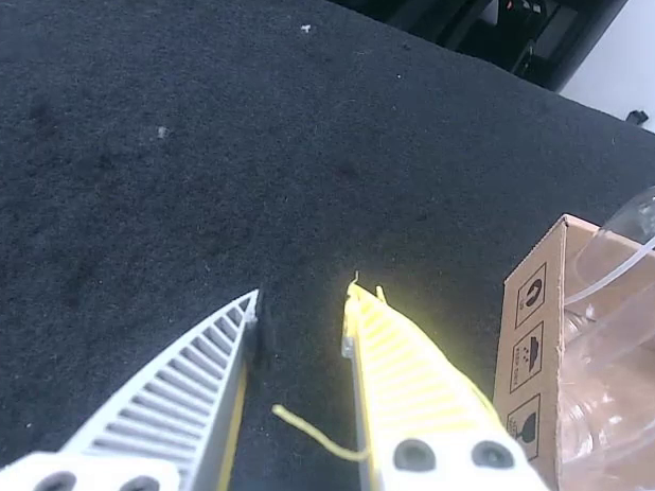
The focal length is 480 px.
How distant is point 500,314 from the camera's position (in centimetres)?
23.8

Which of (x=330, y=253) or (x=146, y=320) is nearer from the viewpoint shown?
(x=146, y=320)

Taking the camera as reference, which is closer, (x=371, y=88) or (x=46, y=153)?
(x=46, y=153)

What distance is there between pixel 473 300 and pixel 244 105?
0.568ft

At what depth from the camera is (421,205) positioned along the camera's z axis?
0.895ft

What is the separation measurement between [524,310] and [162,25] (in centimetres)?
28.4

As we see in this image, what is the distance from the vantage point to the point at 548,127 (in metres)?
0.355

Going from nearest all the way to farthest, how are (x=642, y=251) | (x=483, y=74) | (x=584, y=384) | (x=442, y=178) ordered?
(x=642, y=251) → (x=584, y=384) → (x=442, y=178) → (x=483, y=74)

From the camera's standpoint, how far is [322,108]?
307mm

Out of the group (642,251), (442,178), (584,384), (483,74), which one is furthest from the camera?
(483,74)

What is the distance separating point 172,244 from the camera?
0.715 feet

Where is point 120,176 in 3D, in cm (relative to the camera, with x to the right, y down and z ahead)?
(-10.1, -3.4, 23.4)

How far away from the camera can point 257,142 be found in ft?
0.895

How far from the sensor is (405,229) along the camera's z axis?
0.848 feet

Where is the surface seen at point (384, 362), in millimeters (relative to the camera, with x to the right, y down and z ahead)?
(12, 25, 105)

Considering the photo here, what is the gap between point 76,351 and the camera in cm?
17.9

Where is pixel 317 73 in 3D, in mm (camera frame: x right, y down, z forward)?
(-7, -118, 329)

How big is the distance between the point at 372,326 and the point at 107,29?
0.287 metres

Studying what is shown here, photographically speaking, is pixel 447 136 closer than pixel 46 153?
No

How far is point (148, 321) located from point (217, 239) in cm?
5.1

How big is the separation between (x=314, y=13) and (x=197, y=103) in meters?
0.154

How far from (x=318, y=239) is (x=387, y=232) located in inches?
1.52

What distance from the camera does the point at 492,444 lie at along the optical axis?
0.079 metres
